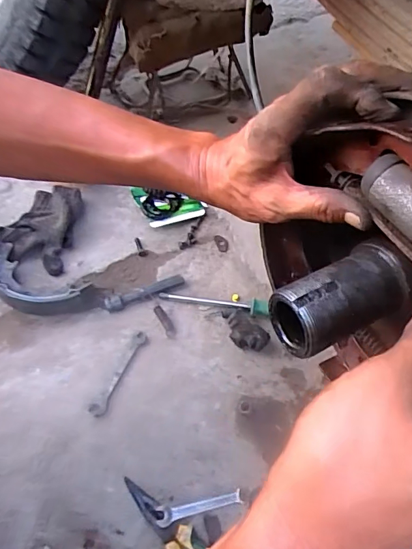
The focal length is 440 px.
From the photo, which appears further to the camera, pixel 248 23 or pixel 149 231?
pixel 149 231

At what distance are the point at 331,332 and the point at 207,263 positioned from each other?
0.545m

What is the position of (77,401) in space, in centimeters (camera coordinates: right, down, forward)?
(-17.9, 17.6, 66.6)

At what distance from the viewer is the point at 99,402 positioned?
664mm

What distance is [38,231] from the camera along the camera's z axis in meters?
0.785

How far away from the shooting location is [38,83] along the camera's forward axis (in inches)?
13.62

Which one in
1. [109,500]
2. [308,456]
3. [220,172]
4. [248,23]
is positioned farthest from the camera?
[109,500]

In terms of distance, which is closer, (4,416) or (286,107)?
(286,107)

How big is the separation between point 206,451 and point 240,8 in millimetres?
762

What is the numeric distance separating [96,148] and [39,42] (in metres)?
0.524

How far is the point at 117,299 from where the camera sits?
744 mm

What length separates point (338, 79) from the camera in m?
0.234

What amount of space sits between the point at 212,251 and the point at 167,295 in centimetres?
12.2

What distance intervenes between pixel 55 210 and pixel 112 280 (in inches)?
6.46

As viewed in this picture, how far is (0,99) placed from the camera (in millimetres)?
336

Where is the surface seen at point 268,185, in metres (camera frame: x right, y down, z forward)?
(0.042, -0.060, 0.292)

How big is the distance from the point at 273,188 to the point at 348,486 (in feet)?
0.590

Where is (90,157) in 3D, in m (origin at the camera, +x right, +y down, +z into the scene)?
(-0.088, -0.091, 0.341)

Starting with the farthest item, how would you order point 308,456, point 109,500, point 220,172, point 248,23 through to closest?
point 109,500 → point 248,23 → point 220,172 → point 308,456

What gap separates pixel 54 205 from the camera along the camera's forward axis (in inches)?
31.87

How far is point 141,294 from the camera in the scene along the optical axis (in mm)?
750

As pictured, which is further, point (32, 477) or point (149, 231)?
point (149, 231)

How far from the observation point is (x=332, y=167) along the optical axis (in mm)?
276
